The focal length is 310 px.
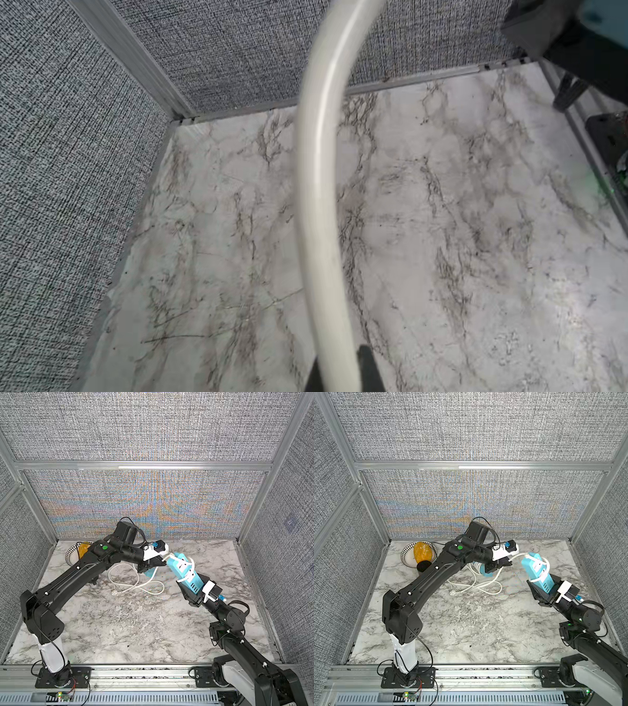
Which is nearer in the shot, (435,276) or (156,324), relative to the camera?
(435,276)

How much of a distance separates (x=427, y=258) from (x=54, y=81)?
1.887ft

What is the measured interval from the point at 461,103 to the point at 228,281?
44.0cm

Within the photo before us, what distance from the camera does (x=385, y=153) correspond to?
0.48 m

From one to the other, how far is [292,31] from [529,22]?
513mm

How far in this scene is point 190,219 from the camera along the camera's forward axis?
20.58 inches

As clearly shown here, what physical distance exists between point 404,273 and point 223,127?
420 mm

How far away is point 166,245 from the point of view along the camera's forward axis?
51.1 cm

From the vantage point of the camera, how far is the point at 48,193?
0.46m

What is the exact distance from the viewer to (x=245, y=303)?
42.8 centimetres

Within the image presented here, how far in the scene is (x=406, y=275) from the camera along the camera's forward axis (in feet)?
1.27

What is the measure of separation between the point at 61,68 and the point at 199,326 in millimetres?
412

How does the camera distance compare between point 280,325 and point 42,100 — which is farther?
point 42,100

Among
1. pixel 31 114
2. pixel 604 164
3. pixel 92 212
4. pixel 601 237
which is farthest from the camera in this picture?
pixel 92 212

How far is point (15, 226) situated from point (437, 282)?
531 mm

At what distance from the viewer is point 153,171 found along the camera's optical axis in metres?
0.60

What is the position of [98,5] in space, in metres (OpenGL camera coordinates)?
(-0.347, 0.292, -0.527)

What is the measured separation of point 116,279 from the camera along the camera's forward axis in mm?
506

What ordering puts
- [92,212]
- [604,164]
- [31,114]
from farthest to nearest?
[92,212], [31,114], [604,164]

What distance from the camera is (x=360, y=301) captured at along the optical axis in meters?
0.39

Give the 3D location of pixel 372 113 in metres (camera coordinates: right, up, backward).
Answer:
(0.104, 0.133, -0.529)

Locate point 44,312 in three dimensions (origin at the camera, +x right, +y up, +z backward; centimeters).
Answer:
(-35.3, -14.2, -44.6)
